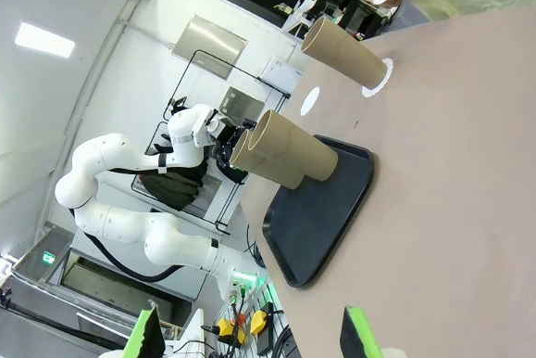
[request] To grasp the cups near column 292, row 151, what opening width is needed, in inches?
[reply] 2.9
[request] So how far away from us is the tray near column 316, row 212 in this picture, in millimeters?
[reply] 616
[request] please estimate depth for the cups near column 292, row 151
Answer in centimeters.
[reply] 58.5
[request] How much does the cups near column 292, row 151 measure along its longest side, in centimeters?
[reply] 17.1
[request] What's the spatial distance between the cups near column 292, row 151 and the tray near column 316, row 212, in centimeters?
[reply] 12.2
